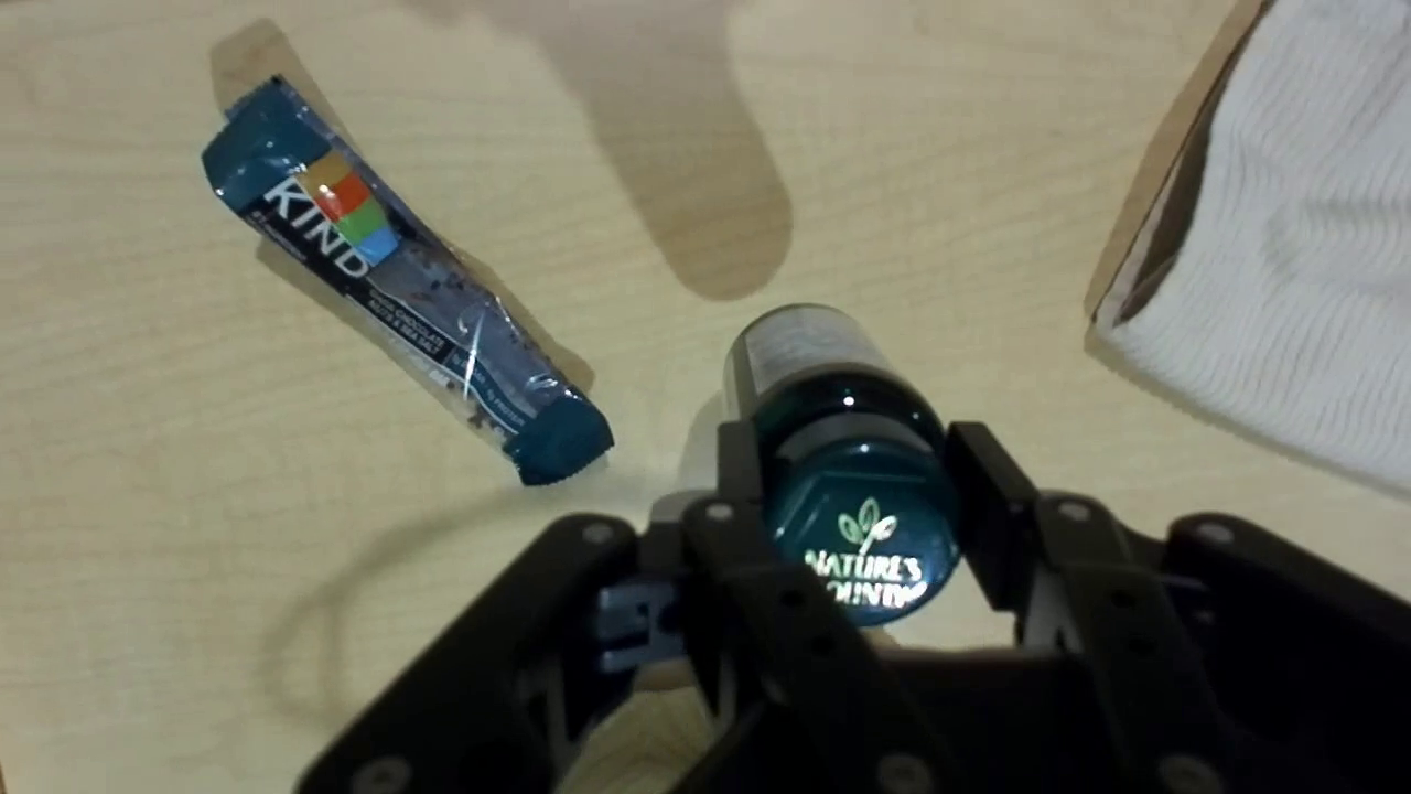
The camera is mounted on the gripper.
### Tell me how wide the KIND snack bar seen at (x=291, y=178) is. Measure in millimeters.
40 millimeters

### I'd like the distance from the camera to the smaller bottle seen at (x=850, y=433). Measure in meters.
0.153 meters

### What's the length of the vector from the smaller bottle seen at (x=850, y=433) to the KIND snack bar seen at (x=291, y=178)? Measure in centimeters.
19.9 centimeters

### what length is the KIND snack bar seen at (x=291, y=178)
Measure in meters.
0.154 meters

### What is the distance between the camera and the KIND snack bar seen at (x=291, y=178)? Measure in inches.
9.9 inches

